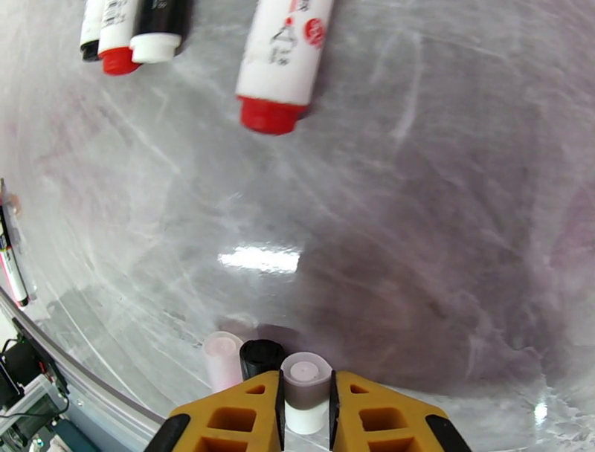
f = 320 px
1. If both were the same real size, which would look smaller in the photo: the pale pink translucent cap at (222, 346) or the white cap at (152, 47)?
The pale pink translucent cap.
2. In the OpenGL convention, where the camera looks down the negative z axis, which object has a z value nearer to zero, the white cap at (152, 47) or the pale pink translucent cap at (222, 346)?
The white cap.
